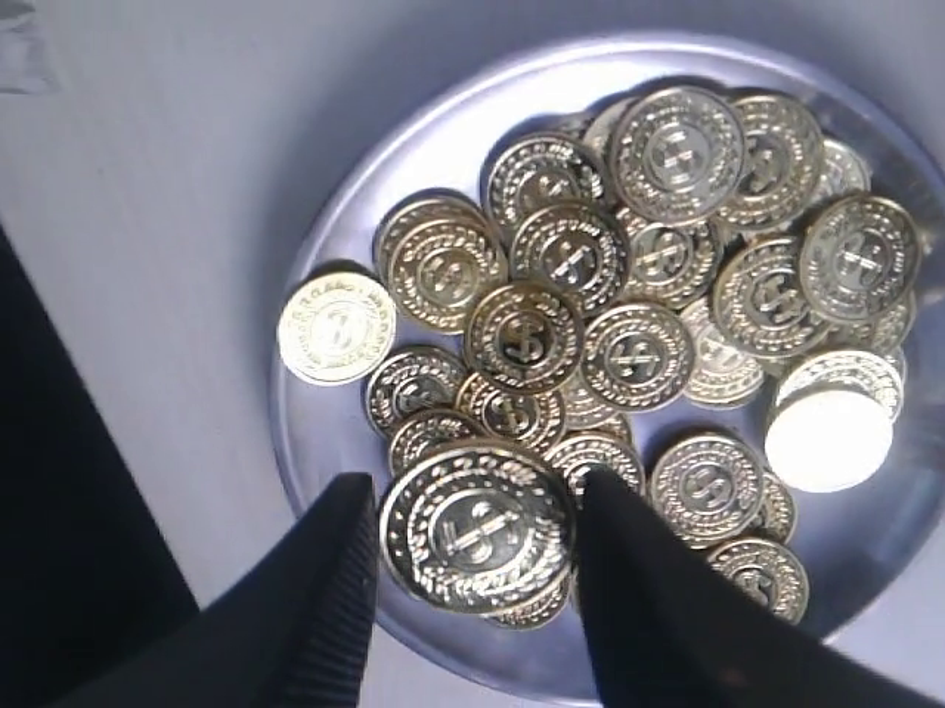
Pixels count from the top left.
Prompt: Which is more close to camera, the single gold coin at (476, 537) or the stray coin at (335, 323)?
Response: the single gold coin

Prompt: Would you say the stray coin at (335, 323) is wider than 0.52 inches? Write 1 for yes and 0 for no.
Response: 1

Prompt: Compute the depth of the plate in camera coordinates. Report lengths in inches.
Response: 7.3 inches

